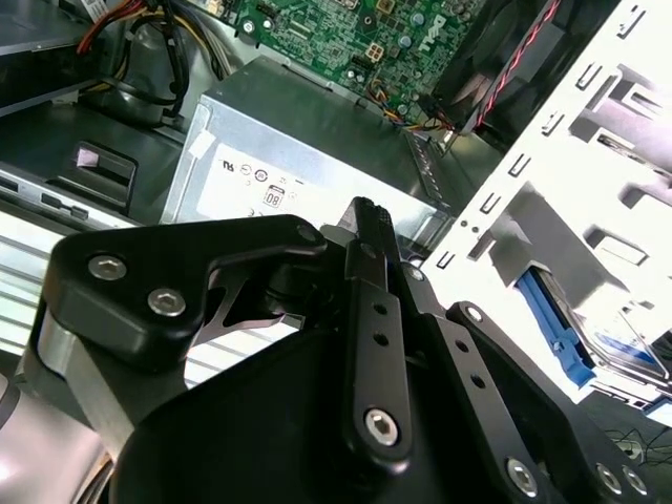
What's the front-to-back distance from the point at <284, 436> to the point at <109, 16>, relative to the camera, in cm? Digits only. 19.7
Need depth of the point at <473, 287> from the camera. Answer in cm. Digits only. 44.3
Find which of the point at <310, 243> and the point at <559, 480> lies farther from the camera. point at <310, 243>
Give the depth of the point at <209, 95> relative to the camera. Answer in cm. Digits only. 19.7
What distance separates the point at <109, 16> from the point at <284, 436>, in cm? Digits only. 29.7
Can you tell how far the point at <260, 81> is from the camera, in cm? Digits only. 26.1
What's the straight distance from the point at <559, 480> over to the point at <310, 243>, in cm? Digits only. 7.7
